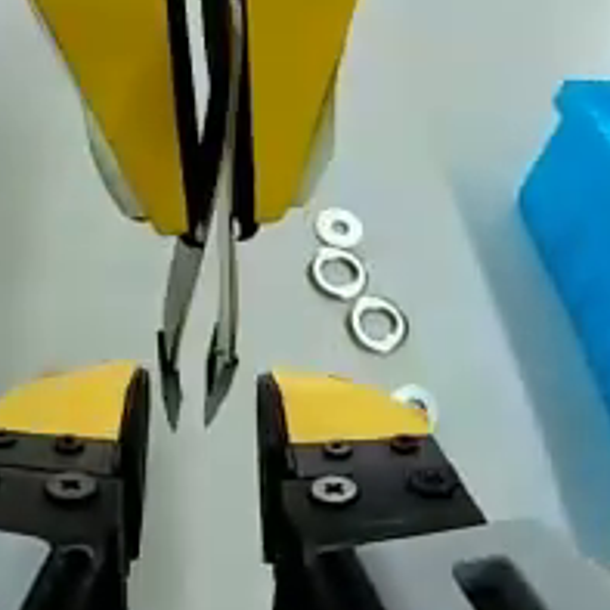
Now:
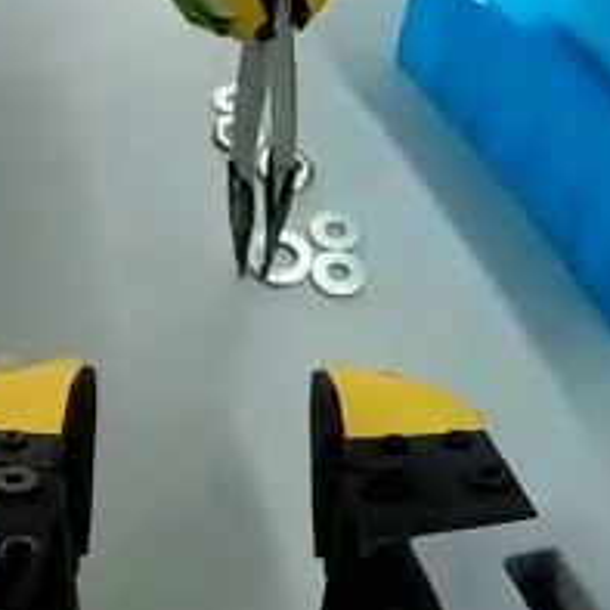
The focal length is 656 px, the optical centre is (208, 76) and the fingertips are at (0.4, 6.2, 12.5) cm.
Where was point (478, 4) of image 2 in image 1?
out of view
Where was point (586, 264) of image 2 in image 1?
out of view
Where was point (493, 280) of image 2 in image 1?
[554, 469]
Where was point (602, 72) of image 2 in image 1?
out of view
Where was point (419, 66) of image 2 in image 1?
[539, 222]
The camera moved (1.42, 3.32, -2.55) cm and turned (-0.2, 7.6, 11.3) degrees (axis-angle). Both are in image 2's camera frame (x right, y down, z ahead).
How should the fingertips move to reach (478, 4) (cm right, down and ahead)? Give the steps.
Match in image 1: out of view, so can't triangulate
Depth by eye ≈ 21.0 cm
Right of the camera ≈ 9.2 cm
Down from the camera ≈ -2.5 cm
From the fingertips = (right, down, depth) - fingertips = (9.2, -2.5, 21.0) - (0.4, 6.2, 12.5) = (8.8, -8.7, 8.5) cm
Would closing now pinch that exact spot? no
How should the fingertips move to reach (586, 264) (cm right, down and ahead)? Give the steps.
Match in image 1: out of view, so can't triangulate
Depth by eye ≈ 17.4 cm
Right of the camera ≈ 11.8 cm
Down from the camera ≈ 5.9 cm
From the fingertips = (right, down, depth) - fingertips = (11.8, 5.9, 17.4) - (0.4, 6.2, 12.5) = (11.4, -0.3, 4.9) cm
Would closing now pinch that exact spot? no
